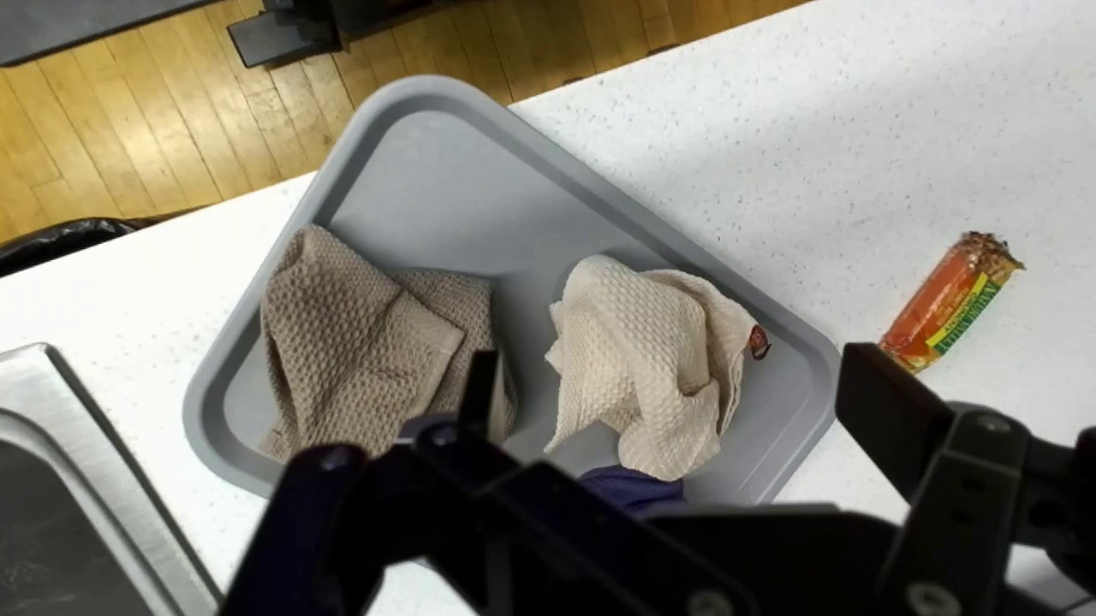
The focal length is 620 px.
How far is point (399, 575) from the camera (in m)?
0.480
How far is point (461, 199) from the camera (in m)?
0.406
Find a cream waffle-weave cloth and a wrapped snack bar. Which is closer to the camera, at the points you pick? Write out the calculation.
Cream waffle-weave cloth: at (642, 358), depth: about 36.3 cm
Wrapped snack bar: at (951, 299), depth: about 47.1 cm
Depths: 36.3 < 47.1
Answer: cream waffle-weave cloth
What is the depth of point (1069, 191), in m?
0.491
